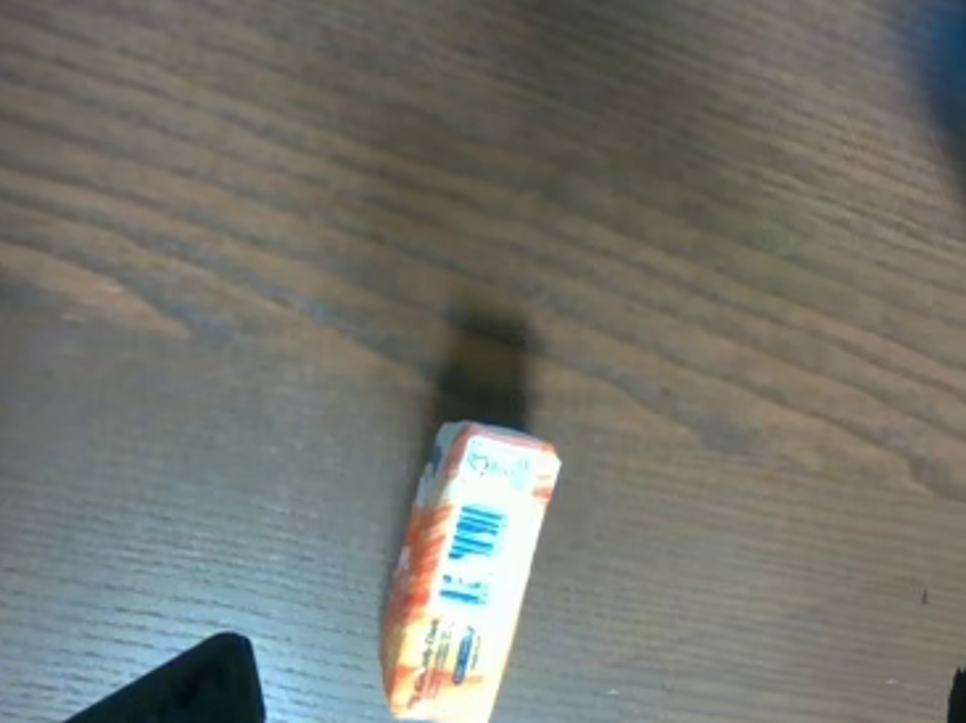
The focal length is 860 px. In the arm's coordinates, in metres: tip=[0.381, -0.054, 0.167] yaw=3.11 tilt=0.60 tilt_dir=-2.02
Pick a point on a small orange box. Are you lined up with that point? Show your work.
Small orange box: pixel (492, 473)
Where the gripper would land if lowered vertically: (462, 556)
Gap right in the image ≈ 0.007 m
Gap up in the image ≈ 0.021 m
Image right, in the arm's axes = (cos(yaw), sin(yaw)) = (cos(3.11), sin(3.11)) = (-1.000, 0.032)
Image up, in the arm's axes = (-sin(yaw), cos(yaw)) = (-0.032, -1.000)
Move = gap right * image right + gap up * image up = 0.007 * (-1.000, 0.032) + 0.021 * (-0.032, -1.000) = (-0.008, -0.021) m
Target = tip + move = (0.381, -0.054) + (-0.008, -0.021) = (0.373, -0.075) m
Length of the move = sqrt((-0.008)^2 + (-0.021)^2) = 0.022 m
Lined up (within 0.02 m)? 0.022 >= 0.02, so no
